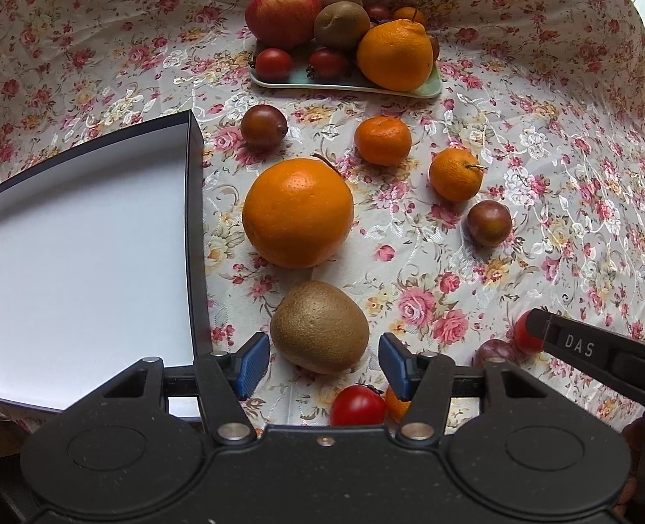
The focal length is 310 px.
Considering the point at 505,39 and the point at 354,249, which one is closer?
the point at 354,249

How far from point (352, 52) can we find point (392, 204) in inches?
5.96

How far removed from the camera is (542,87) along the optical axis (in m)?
0.28

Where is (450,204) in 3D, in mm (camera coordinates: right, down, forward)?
(100, -46, 228)

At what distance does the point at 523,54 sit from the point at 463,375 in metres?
0.41

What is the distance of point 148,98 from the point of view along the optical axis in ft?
0.82

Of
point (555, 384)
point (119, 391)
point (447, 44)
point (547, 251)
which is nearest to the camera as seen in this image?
point (119, 391)

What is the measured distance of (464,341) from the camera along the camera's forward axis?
0.662 feet

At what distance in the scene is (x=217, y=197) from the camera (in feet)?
0.73

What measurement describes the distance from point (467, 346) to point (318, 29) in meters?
0.28

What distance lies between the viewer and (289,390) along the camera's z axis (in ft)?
0.62

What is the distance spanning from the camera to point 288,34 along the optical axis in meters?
0.23

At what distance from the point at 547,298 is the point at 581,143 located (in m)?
0.22

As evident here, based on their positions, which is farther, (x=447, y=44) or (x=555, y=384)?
(x=447, y=44)

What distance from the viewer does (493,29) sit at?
24.7 centimetres

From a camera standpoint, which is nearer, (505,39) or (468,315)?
(468,315)

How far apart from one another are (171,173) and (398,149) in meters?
0.18

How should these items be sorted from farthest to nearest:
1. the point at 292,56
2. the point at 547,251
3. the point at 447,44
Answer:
the point at 447,44
the point at 292,56
the point at 547,251

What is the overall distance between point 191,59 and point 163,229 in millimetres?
203

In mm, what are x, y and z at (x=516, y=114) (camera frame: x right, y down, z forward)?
(208, -160, 260)

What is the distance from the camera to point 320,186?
16.4 cm

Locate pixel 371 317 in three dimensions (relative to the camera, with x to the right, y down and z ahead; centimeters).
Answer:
(3.3, 3.7, 20.5)

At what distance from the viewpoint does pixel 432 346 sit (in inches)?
7.90
